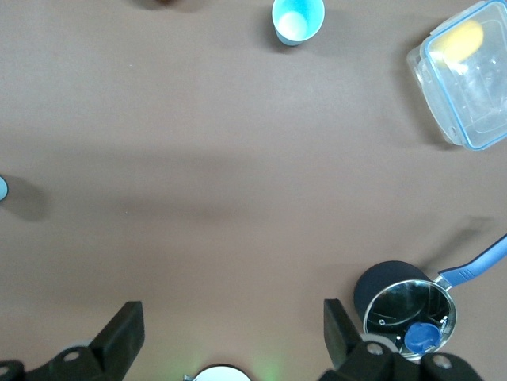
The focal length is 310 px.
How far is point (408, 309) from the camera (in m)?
0.553
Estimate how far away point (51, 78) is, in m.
0.559
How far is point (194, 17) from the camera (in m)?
0.532
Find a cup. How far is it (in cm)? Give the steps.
Location: (298, 19)
Edge pixels: (273, 23), (322, 23)
Size in the image = 322 − 273 = 49 px
True size ≈ 8.0 cm
Distance = focal length × true size / size in the image = 310 × 8.0 / 49 = 50.6 cm
